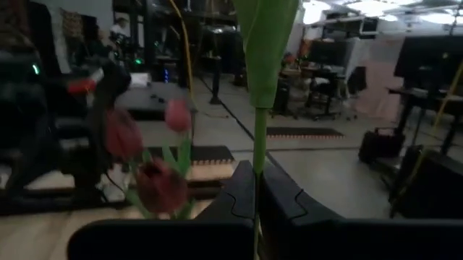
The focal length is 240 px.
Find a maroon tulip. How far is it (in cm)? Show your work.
Position in the image: (177, 111)
Endpoints: (177, 100), (177, 132)
Size in the image = 132 − 100 = 32 px
Actual size ≈ 4.3 cm
Depth = focal length × actual size / size in the image = 240 × 4.3 / 32 = 32.2 cm
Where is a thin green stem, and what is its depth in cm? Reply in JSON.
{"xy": [261, 161], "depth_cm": 9.5}
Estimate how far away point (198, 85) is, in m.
5.43
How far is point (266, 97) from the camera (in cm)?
8.7
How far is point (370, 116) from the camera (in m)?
4.95
